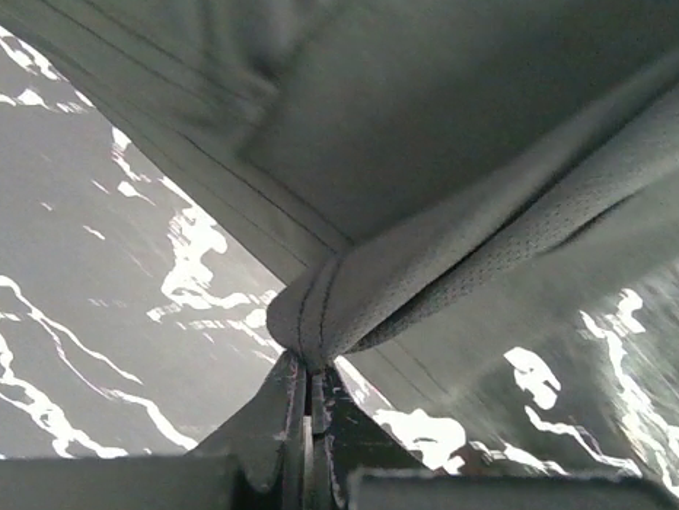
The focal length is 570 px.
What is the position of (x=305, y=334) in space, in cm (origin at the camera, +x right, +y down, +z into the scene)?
(-0.9, 2.1, 14.7)

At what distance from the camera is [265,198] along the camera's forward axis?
0.616 feet

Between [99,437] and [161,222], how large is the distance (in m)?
0.123

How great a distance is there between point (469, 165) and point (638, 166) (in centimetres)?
4.7

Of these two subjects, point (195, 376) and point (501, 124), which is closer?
point (501, 124)

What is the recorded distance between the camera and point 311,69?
16.8 centimetres

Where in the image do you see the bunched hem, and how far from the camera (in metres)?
(331, 309), 0.157 metres

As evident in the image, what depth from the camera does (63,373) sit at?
0.232 metres

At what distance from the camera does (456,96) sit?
0.561 feet

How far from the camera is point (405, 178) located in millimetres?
184

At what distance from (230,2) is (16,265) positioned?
0.124 m

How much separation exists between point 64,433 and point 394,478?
0.867 feet

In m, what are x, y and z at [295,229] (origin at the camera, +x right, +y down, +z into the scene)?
(-0.015, -0.008, 0.193)

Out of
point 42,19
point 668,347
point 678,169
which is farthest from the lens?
point 668,347

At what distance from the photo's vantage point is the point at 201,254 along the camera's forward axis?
20.1 cm

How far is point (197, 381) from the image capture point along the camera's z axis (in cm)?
23.4

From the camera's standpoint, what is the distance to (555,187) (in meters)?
0.170

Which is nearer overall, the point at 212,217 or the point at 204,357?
the point at 212,217
